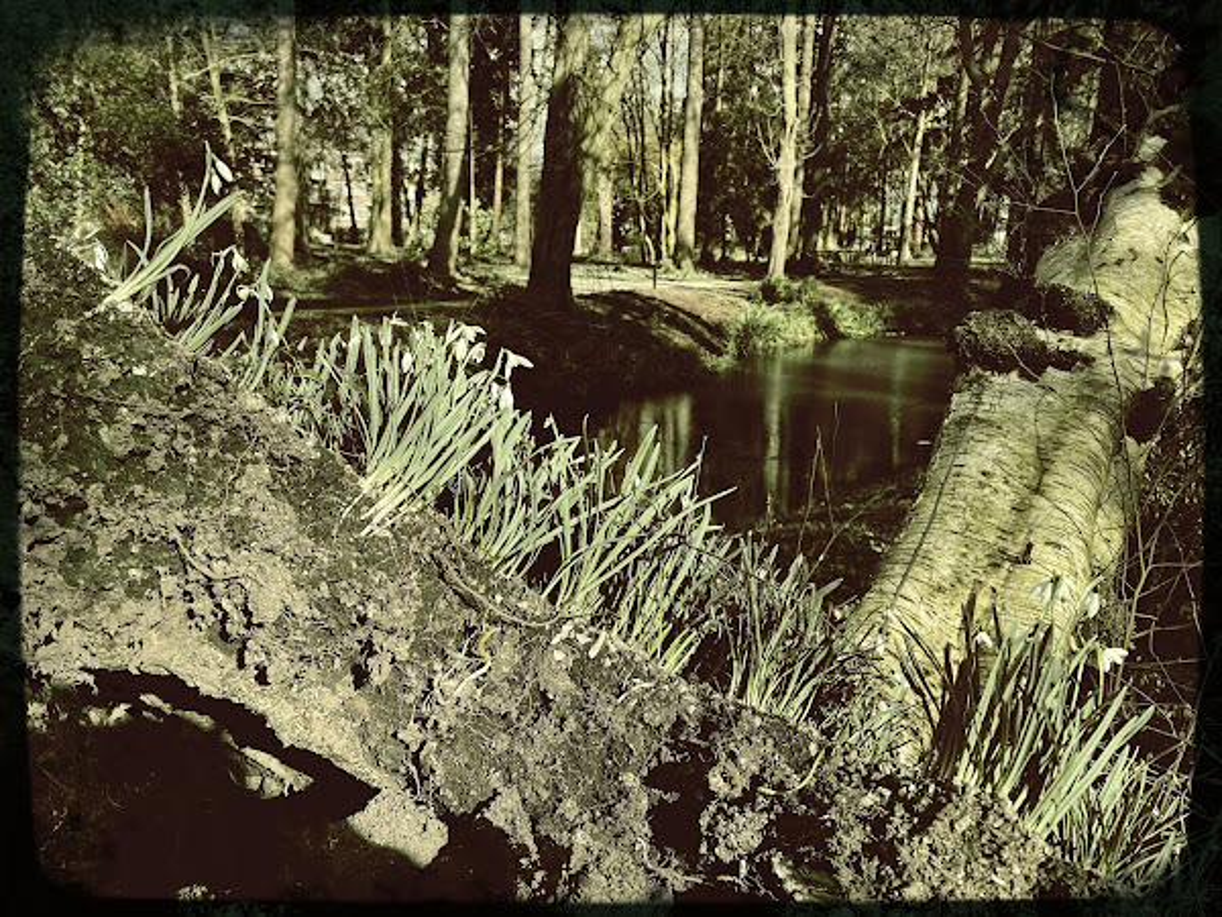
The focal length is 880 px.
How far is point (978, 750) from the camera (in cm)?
57.3
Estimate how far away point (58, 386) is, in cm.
47.5
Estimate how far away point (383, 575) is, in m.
0.536
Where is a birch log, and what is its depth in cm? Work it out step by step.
Pixel: (1045, 437)
Endpoints: (923, 669), (1159, 176)
Span in the image = √((1159 − 923)² + (669 − 176)²) = 547 px
Real span ≈ 71.7 cm
Distance = focal length × real span / span in the image = 880 × 71.7 / 547 = 115.3 cm
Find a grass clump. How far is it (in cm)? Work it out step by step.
Pixel: (1053, 748)
Endpoints: (905, 628), (1174, 865)
Span in the image = √((1174 − 905)² + (865 − 628)²) = 359 px
Real span ≈ 23.6 cm
Distance = focal length × real span / span in the image = 880 × 23.6 / 359 = 57.8 cm
